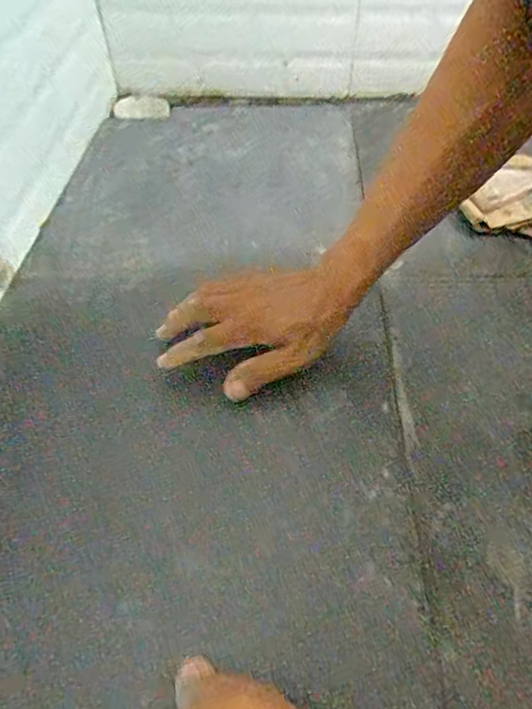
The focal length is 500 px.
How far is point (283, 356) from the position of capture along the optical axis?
41.5cm

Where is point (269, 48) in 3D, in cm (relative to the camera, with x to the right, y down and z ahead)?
(0.5, -50.5, 82.5)

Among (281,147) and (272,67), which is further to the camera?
(272,67)

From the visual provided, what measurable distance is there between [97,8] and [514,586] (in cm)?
78.3

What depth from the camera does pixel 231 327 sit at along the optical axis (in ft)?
1.35

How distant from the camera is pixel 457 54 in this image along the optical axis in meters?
0.34

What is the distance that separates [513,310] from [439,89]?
0.26 m

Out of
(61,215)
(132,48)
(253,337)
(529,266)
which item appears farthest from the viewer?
(132,48)

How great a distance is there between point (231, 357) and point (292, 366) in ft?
0.17

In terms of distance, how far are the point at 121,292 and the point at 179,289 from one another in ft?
0.20

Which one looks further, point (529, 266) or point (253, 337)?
point (529, 266)

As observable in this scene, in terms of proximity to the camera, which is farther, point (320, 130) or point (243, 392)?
point (320, 130)

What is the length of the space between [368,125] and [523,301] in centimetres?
37.0

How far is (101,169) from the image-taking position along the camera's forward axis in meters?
0.67

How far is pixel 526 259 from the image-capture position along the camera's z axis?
54.4cm

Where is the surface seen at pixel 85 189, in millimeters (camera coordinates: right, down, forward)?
(-232, -212, 645)

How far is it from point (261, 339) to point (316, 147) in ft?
1.40

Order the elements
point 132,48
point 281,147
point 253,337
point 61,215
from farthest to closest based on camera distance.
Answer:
1. point 132,48
2. point 281,147
3. point 61,215
4. point 253,337

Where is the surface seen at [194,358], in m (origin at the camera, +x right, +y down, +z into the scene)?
(-0.060, 0.003, 0.418)

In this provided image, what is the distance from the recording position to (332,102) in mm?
836

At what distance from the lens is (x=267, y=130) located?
0.75 metres

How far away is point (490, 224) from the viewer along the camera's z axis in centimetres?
57.4

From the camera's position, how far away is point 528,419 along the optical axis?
42.9 cm
